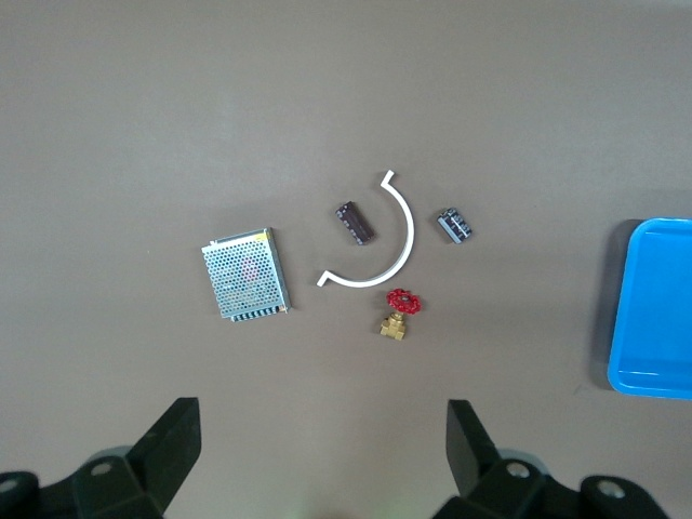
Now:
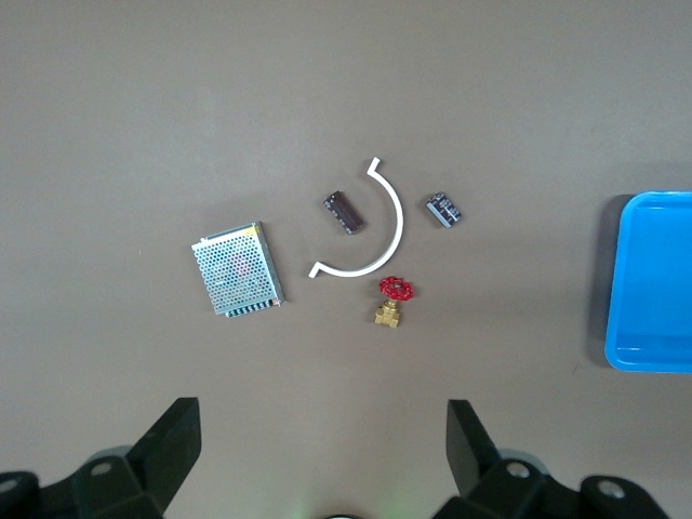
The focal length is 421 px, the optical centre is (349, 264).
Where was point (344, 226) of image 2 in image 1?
[355, 236]
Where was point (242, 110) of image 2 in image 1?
[260, 116]
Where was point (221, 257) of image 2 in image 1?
[230, 261]
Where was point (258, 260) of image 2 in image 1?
[268, 265]
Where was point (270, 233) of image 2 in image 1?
[281, 239]
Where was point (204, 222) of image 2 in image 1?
[215, 225]
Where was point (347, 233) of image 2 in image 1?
[358, 243]
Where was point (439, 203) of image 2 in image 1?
[450, 219]
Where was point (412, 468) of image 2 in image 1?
[409, 481]
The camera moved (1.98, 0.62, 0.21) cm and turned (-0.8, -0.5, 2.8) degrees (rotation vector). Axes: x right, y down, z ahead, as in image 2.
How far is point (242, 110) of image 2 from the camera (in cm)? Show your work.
Same point in image 1: (260, 116)
Lens distortion: small
Without the rotation = (260, 116) rotated by (0.8, 0.5, -2.8) degrees = (256, 114)
Shift in x = 256 - 242 = 14 px
Pixels from centre = 256 - 349 = -93 px
Depth = (focal length * move right - pixels from centre * move ahead) / shift = (421 * 1.98 - (-93) * 0.21) / 14 = (833.58 - (-19.53)) / 14 = 853.11 / 14 = 60.9 cm
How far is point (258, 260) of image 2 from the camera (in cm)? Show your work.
Same point in image 1: (268, 265)
Lens distortion: small
Without the rotation = (268, 265) rotated by (0.8, 0.5, -2.8) degrees = (272, 263)
Shift in x = 272 - 258 = 14 px
Pixels from centre = 272 - 349 = -77 px
Depth = (focal length * move right - pixels from centre * move ahead) / shift = (421 * 1.98 - (-77) * 0.21) / 14 = (833.58 - (-16.17)) / 14 = 849.75 / 14 = 60.7 cm
